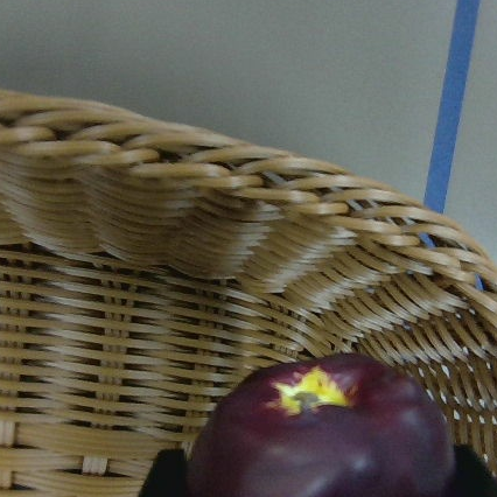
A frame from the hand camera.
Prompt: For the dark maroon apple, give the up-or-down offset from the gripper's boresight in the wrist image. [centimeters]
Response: Target offset 2.2 cm up.

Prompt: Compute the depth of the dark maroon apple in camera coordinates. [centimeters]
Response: Approximately 12.0 cm.

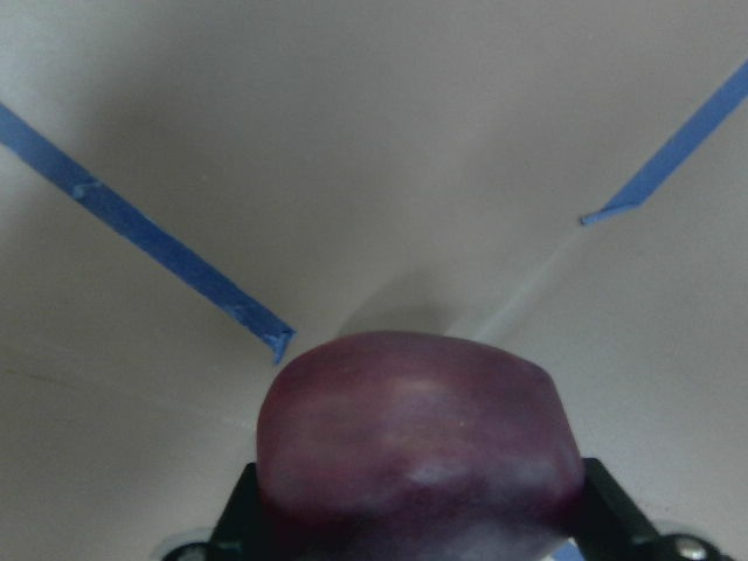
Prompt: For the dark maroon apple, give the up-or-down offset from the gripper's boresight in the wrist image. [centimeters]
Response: Target offset 2.0 cm up.

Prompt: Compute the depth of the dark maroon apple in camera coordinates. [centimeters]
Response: Approximately 13.2 cm.

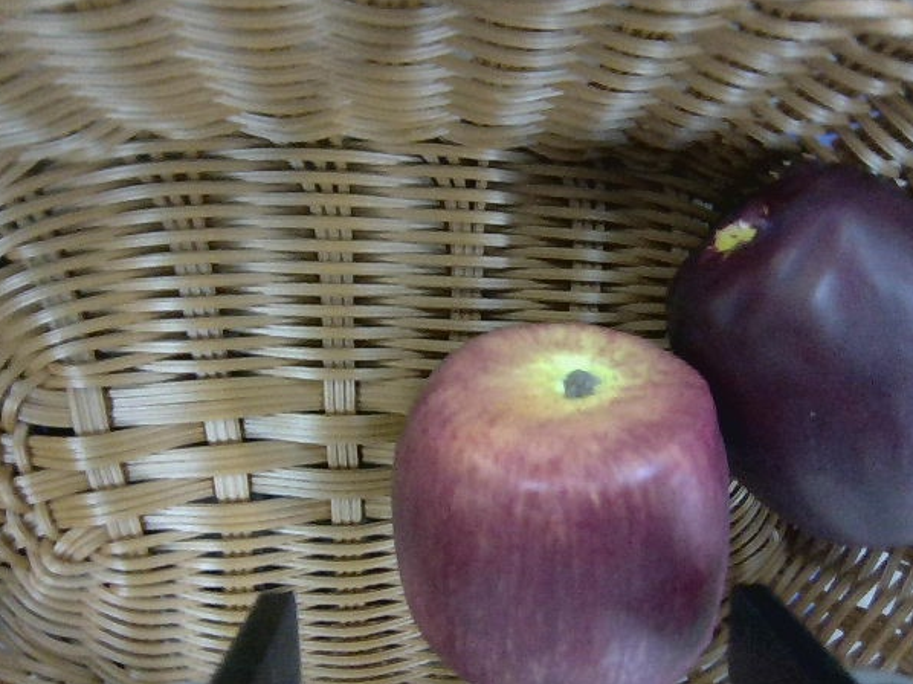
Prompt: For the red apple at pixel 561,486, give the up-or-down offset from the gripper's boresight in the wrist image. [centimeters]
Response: Target offset 3.6 cm up.

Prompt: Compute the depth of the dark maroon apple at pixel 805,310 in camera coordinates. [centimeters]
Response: Approximately 15.2 cm.

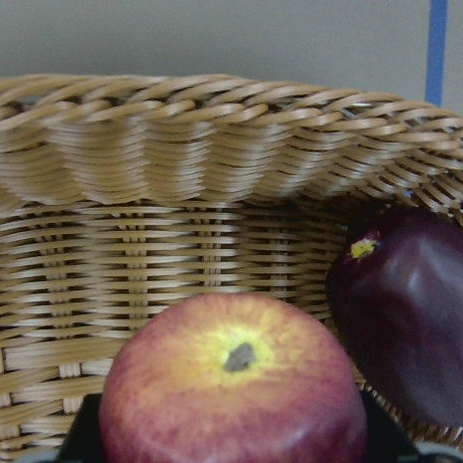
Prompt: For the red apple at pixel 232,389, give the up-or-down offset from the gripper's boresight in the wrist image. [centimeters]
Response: Target offset 2.2 cm up.

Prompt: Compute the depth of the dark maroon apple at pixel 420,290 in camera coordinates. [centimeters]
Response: Approximately 18.1 cm.

